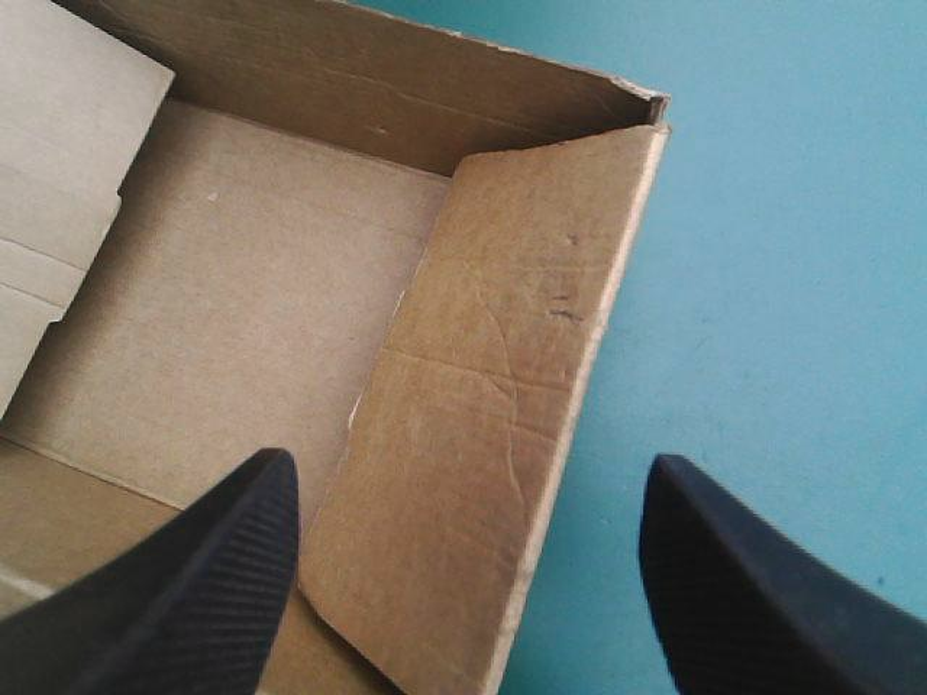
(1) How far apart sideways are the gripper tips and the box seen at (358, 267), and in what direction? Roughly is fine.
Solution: About 0.05 m to the left.
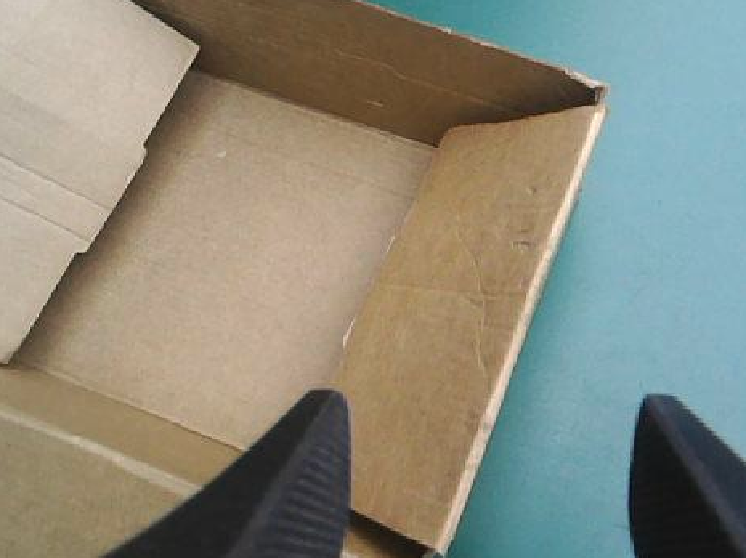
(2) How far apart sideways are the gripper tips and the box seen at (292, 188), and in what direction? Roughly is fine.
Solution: About 0.10 m to the left.
